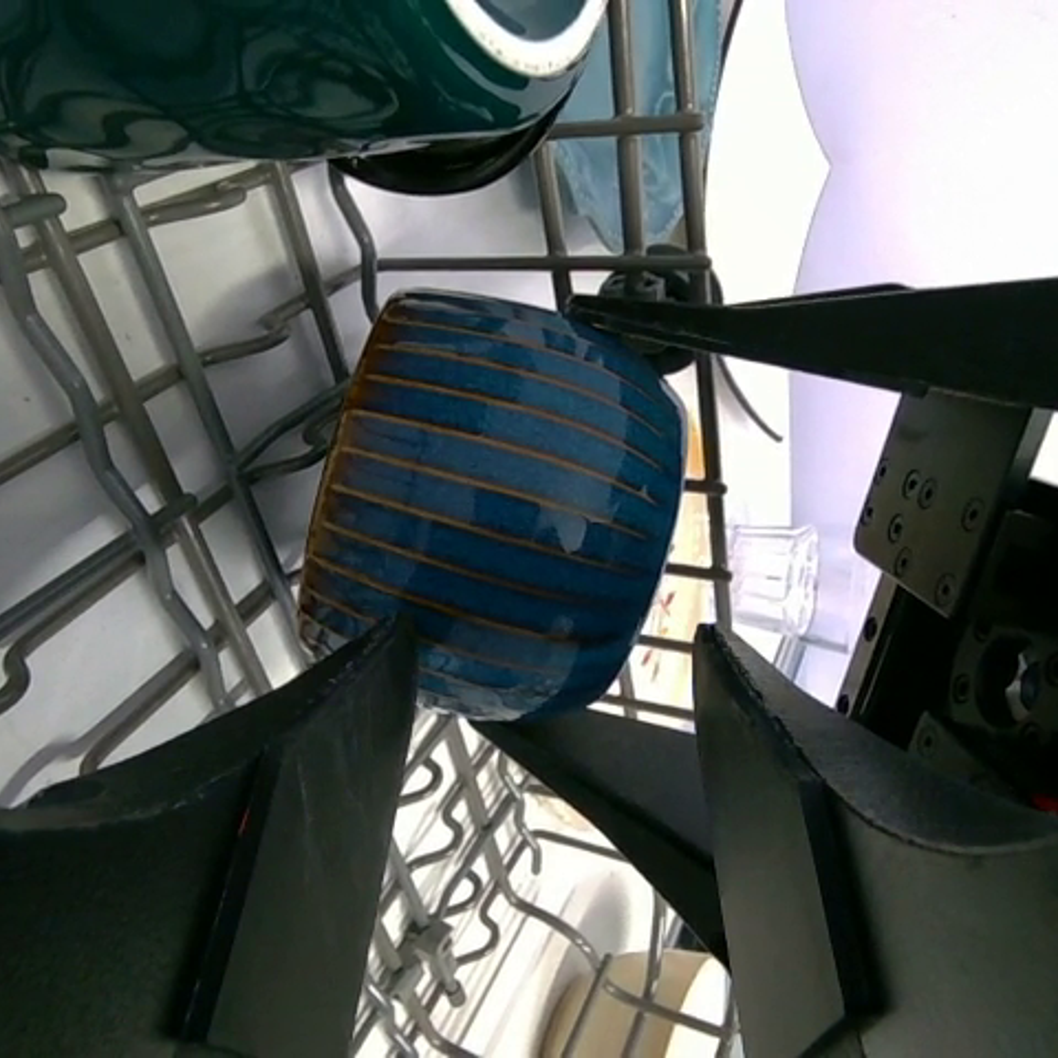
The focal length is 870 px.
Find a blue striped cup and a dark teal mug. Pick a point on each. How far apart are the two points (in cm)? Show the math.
Blue striped cup: pixel (505, 472), depth ≈ 14.9 cm
Dark teal mug: pixel (45, 82), depth ≈ 11.3 cm
Difference in the image plane ≈ 7.6 cm
Depth difference = 14.9 - 11.3 = 3.6 cm
Straight-line distance = √(difference in the image plane² + depth difference²) = √(7.6² + 3.6²) = 8.4 cm
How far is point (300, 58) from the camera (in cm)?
10.0
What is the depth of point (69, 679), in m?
0.163
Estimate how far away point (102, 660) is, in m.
0.169
